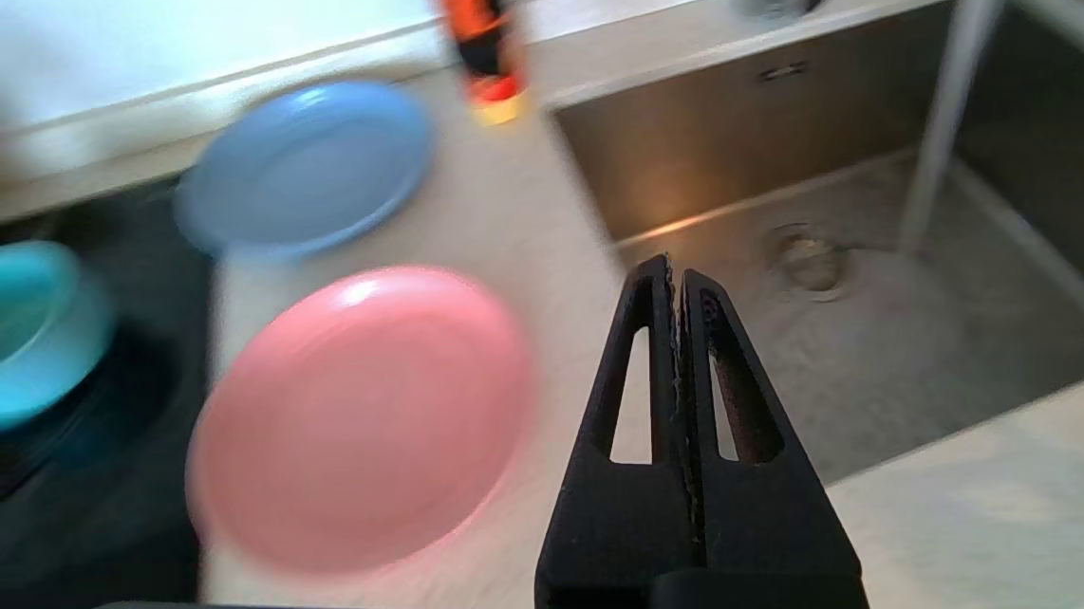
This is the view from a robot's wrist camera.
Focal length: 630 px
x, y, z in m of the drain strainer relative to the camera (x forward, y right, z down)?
(0.708, 0.226, -0.047)

